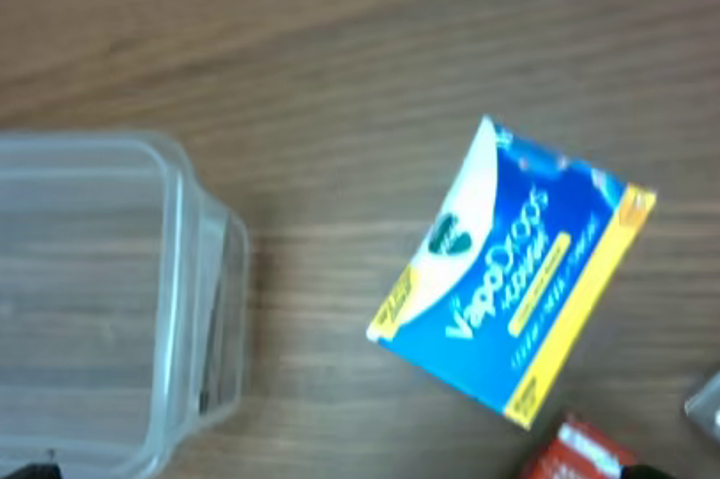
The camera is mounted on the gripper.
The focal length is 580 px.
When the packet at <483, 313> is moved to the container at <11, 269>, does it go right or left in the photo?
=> Left
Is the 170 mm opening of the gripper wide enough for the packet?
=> Yes
